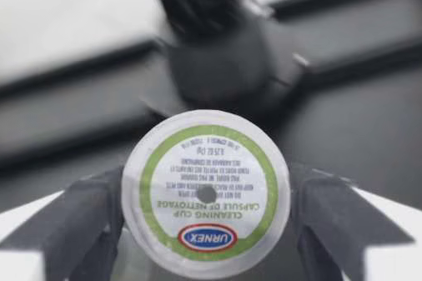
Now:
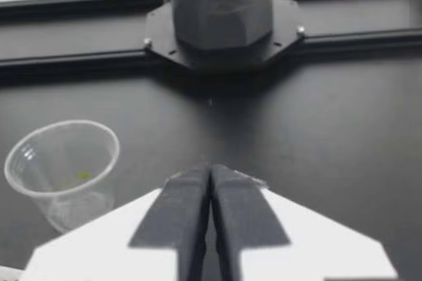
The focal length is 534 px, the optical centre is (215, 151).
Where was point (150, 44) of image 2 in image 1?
[148, 104]
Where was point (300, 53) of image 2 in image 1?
[307, 84]
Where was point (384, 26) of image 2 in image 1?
[389, 35]
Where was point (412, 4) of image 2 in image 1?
[414, 2]
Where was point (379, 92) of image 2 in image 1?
[394, 115]
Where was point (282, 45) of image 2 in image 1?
[287, 84]
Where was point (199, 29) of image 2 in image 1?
[198, 83]
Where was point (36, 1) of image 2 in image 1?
[35, 73]
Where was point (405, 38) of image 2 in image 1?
[414, 47]
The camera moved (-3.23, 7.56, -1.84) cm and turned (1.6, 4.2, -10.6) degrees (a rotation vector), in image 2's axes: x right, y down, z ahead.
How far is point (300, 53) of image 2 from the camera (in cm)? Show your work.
Same point in image 1: (307, 84)
Lens distortion: small
Corrected for the turn = (307, 84) rotated by (-1.6, -4.2, 10.6) degrees = (276, 114)
Parallax in y = 114 - 53 = 61 px
Pixels from centre = 114 - 151 = -37 px
Depth = (focal length * move down - pixels from centre * move ahead) / parallax = (534 * 7.56 - (-37) * (-1.84)) / 61 = (4037.04 - 68.08) / 61 = 3968.96 / 61 = 65.1 cm
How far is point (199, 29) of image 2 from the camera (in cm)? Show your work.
Same point in image 1: (198, 83)
Lens distortion: small
Corrected for the turn = (198, 83) rotated by (-1.6, -4.2, 10.6) degrees = (170, 92)
Parallax in y = 92 - 29 = 63 px
Pixels from centre = 92 - 151 = -59 px
Depth = (focal length * move down - pixels from centre * move ahead) / parallax = (534 * 7.56 - (-59) * (-1.84)) / 63 = (4037.04 - 108.56) / 63 = 3928.48 / 63 = 62.4 cm
